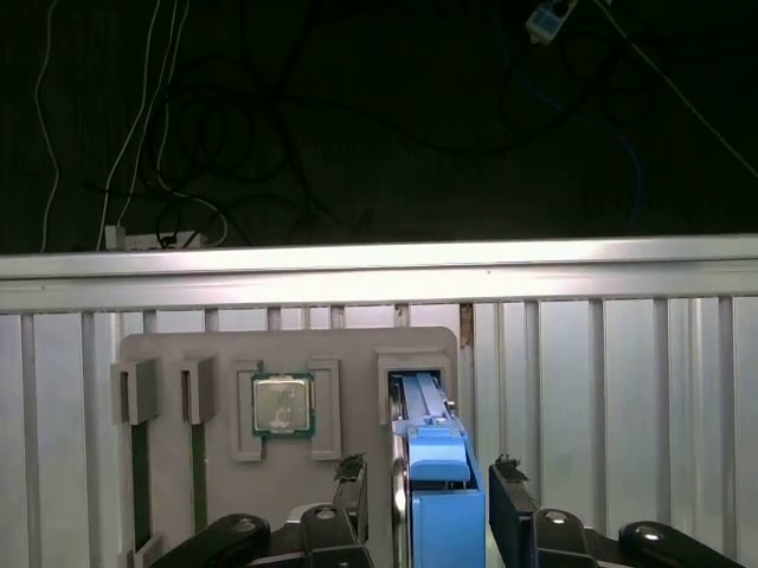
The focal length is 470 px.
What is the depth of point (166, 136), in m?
1.14
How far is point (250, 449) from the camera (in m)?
0.28
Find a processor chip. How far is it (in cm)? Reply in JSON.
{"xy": [282, 397], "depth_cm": 27.2}
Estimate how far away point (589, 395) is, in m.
0.29
